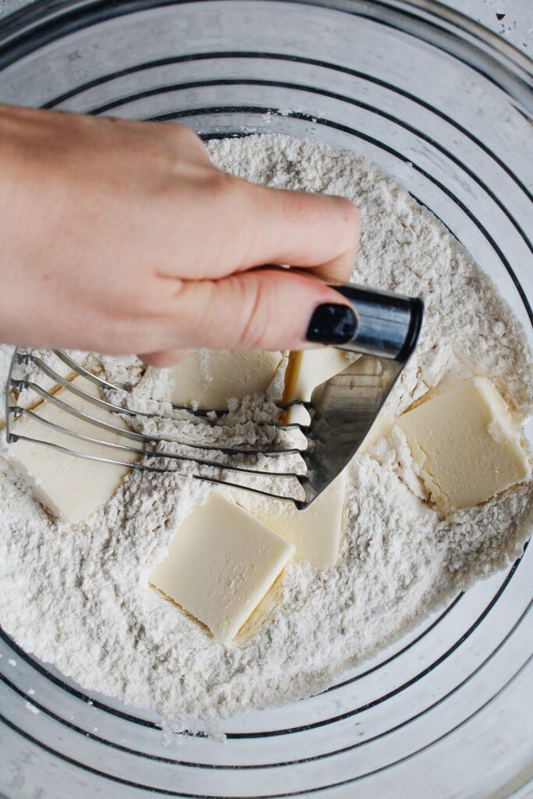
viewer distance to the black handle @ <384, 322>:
10in
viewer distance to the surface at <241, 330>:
9in
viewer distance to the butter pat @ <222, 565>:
12in
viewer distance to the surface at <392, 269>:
13in
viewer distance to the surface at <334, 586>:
13in
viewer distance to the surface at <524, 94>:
13in
